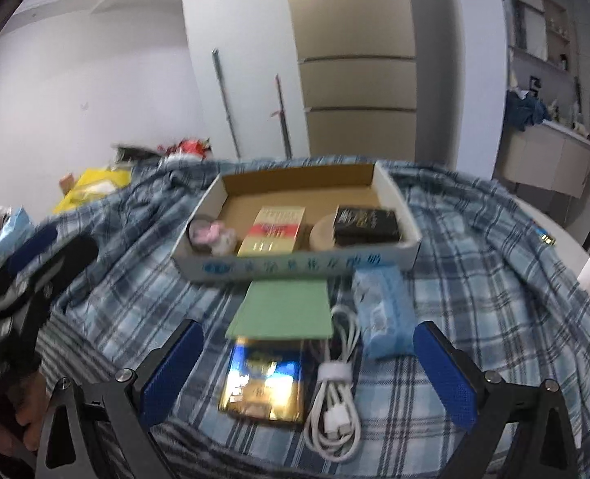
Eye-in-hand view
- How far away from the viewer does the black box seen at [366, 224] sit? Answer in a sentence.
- From the viewpoint of this photo, the black box seen at [366, 224] is 23 cm away.
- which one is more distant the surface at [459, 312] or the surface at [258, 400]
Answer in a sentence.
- Between the surface at [459, 312] and the surface at [258, 400], the one lying at greater depth is the surface at [459, 312].
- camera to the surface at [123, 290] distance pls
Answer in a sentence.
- Looking through the camera, the surface at [123, 290] is about 25 cm away.
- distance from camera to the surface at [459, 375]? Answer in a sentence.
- The surface at [459, 375] appears at a camera distance of 6 cm.
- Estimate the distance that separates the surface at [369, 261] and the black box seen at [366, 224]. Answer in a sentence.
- Measured in 3D, the distance from the surface at [369, 261] to the black box seen at [366, 224] is 4 cm.
